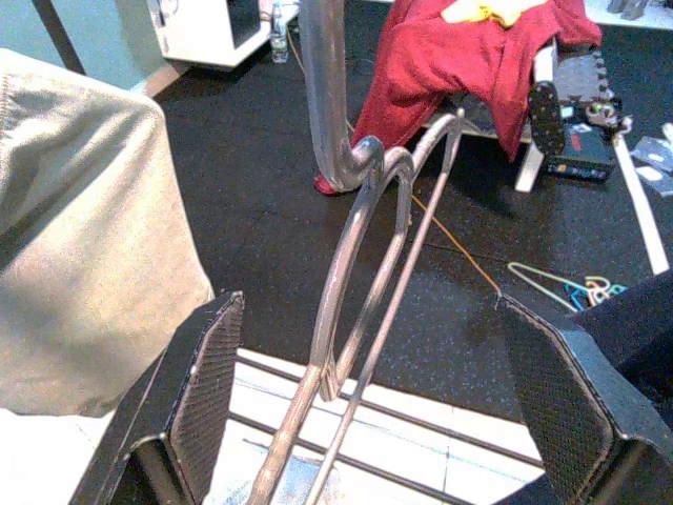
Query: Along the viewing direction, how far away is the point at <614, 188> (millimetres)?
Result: Roughly 1482 mm.
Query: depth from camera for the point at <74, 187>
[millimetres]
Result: Maybe 272 mm.
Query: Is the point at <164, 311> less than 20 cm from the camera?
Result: No.
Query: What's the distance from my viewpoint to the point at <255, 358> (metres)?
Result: It's roughly 1.009 m from the lens.
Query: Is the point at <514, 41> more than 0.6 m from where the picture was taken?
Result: Yes.
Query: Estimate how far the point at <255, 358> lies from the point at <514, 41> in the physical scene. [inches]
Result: Estimated: 40.5 in.
